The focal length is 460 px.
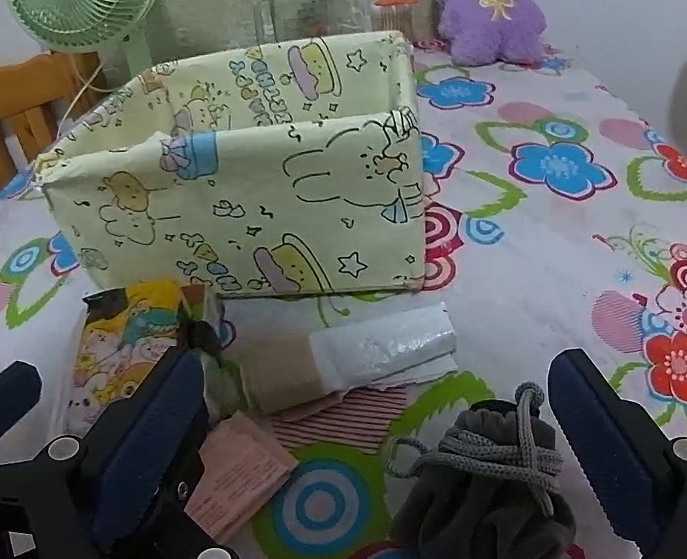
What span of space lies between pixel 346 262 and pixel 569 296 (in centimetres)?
11.4

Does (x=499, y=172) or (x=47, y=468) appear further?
(x=499, y=172)

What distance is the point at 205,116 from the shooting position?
0.317 meters

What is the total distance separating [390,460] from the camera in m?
0.167

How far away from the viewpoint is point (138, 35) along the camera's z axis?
49.0 centimetres

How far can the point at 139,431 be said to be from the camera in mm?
83

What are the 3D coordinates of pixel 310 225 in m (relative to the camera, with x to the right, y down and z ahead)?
(-0.015, -0.024, 0.204)

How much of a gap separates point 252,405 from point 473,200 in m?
0.185

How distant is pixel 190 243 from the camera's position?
0.216 metres

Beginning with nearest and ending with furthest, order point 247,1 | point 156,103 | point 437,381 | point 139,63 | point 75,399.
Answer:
point 75,399
point 437,381
point 156,103
point 139,63
point 247,1

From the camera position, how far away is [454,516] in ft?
0.405

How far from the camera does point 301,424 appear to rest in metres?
0.186

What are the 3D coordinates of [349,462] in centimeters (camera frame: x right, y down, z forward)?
(0.1, 7.2, 17.0)

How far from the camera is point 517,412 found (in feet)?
0.439

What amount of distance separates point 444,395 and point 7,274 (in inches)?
13.41

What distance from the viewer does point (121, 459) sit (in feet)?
0.245

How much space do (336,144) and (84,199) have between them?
12.9cm

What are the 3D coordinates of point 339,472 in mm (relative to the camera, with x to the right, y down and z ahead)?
(-3, 76, 167)

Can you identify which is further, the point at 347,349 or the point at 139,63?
the point at 139,63

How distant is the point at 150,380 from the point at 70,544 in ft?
0.162

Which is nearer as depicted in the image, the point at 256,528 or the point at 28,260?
the point at 256,528

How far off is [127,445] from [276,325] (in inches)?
5.97

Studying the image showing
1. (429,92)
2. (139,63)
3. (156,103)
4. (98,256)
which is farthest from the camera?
(139,63)
